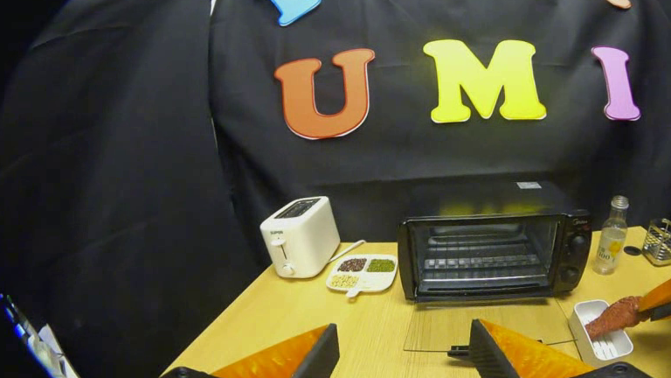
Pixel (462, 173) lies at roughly 69.8 centimetres from the camera.
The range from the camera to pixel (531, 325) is 31.5 centimetres.
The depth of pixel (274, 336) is 43.5 centimetres.
